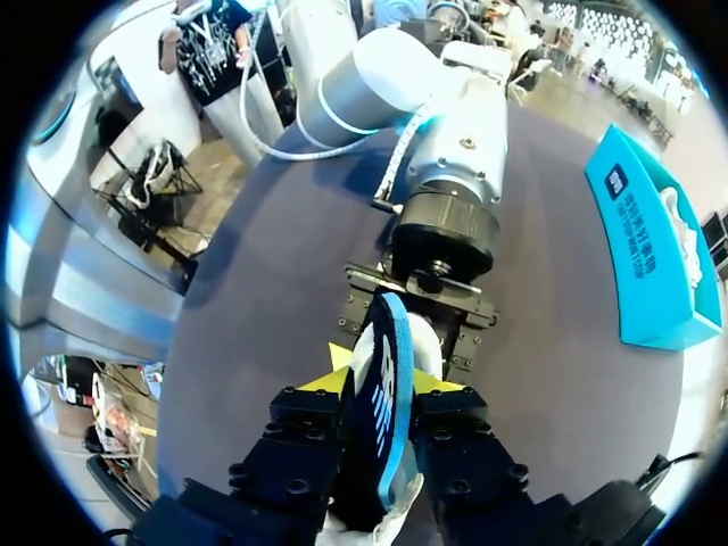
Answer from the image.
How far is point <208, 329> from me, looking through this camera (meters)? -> 0.25 meters
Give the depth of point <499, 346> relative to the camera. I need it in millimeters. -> 226 millimeters
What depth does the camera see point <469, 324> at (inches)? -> 7 inches
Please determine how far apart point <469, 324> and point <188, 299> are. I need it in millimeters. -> 368 millimeters
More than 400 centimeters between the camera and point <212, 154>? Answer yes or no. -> no
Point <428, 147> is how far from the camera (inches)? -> 7 inches
